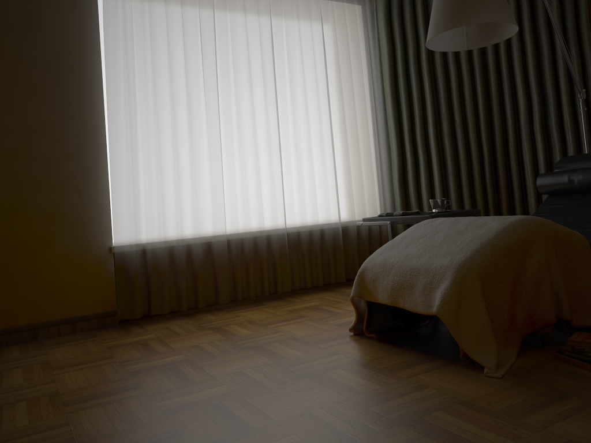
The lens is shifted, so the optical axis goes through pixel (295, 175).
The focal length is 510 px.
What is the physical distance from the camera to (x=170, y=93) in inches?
128

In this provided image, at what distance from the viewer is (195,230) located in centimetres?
324

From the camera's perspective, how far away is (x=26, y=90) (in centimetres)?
294

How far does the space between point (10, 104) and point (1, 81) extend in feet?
0.46

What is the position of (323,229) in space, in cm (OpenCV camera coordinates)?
(21, 40, 377)

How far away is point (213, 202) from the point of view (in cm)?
332

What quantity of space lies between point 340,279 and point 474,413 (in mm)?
2318

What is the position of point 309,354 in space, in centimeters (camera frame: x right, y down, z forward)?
(6, 76, 216)

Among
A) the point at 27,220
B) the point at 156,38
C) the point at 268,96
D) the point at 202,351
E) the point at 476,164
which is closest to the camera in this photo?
the point at 202,351

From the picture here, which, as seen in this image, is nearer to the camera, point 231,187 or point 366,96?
point 231,187

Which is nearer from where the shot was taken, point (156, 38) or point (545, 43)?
point (156, 38)

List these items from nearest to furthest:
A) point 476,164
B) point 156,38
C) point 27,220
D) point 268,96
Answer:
point 27,220
point 156,38
point 268,96
point 476,164

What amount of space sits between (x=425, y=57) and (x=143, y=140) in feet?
7.30

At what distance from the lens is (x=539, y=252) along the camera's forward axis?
6.68 ft

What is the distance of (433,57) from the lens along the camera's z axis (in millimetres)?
4004

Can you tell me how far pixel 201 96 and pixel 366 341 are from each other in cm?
193

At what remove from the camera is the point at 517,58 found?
3834mm

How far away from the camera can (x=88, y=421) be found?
163 centimetres

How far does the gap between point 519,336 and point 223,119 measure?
88.5 inches

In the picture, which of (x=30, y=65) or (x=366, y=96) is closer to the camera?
(x=30, y=65)

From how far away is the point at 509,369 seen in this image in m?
1.78

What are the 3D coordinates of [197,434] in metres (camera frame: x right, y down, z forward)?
(-0.28, 0.75, 1.47)

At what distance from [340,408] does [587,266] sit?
131 cm
